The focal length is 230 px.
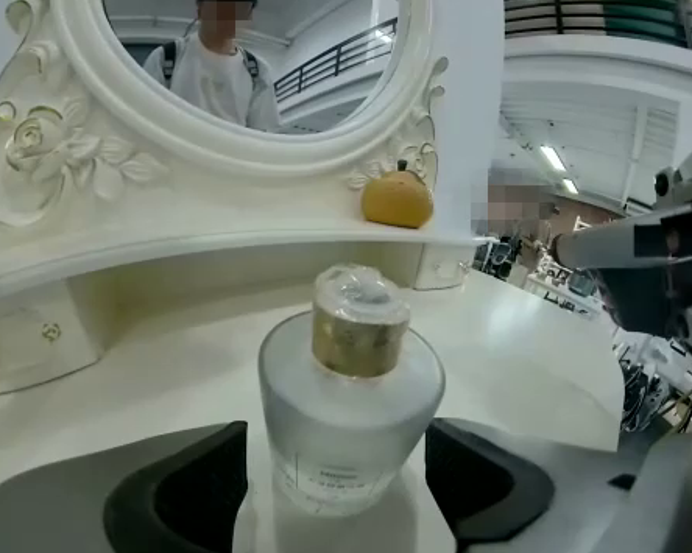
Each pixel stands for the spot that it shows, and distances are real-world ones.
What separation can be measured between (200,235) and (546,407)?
319mm

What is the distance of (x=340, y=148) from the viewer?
30.0 centimetres

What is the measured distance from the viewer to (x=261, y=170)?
0.26m

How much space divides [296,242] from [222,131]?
151 millimetres

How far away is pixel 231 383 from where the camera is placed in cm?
14.4

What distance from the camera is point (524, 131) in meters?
3.21

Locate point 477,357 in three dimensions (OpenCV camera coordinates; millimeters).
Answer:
(137, 81, 216)

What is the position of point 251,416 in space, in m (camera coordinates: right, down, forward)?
(-0.059, 0.086, 0.124)

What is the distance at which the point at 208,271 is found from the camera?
0.826ft

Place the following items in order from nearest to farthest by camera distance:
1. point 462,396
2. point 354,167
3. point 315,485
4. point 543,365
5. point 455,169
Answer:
point 315,485, point 462,396, point 543,365, point 354,167, point 455,169

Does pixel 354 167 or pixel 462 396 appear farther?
pixel 354 167

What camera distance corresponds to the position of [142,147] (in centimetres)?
17.6

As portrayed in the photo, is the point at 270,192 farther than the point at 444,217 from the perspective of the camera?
No

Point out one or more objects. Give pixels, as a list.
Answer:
- small frosted glass bottle [349,410]

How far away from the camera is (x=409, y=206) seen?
29.5cm

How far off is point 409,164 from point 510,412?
37.3cm

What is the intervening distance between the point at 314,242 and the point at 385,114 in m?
0.25

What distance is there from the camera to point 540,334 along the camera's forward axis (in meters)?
0.28
